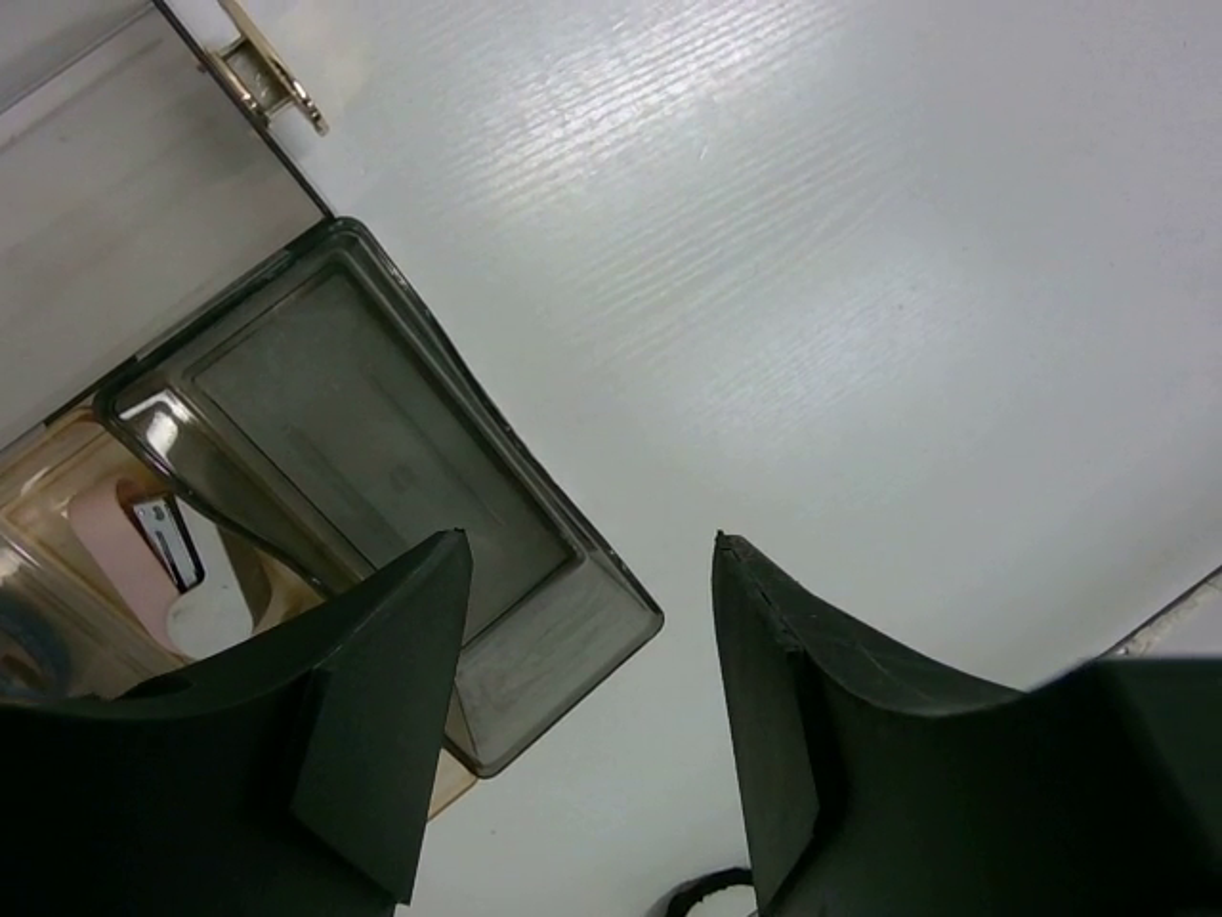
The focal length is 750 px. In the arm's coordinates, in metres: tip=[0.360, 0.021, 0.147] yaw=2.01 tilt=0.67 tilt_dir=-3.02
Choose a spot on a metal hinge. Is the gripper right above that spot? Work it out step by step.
Metal hinge: at (256, 75)
Where the gripper would land: (507, 423)
Error right in the picture: about -0.066 m
Error up in the picture: about 0.106 m
Picture right, in the arm's axes = (cos(yaw), sin(yaw)) = (cos(2.01), sin(2.01)) = (-0.425, 0.905)
Picture up, in the arm's axes = (-sin(yaw), cos(yaw)) = (-0.905, -0.425)
Move = error right * picture right + error up * picture up = -0.066 * (-0.425, 0.905) + 0.106 * (-0.905, -0.425) = (-0.068, -0.105) m
Target = tip + move = (0.360, 0.021) + (-0.068, -0.105) = (0.292, -0.084) m
Length of the move = sqrt((-0.068)^2 + (-0.105)^2) = 0.125 m
Lined up (within 0.02 m)? 0.125 >= 0.02, so no
